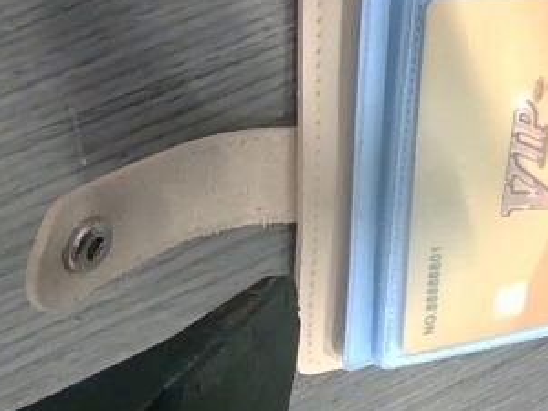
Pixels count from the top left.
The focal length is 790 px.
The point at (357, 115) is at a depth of 160 mm.
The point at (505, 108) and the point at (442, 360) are 76 mm apart.
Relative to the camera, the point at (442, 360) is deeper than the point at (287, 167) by 36 mm.
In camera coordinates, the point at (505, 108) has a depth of 160 mm.
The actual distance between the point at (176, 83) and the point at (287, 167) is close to 29 mm.
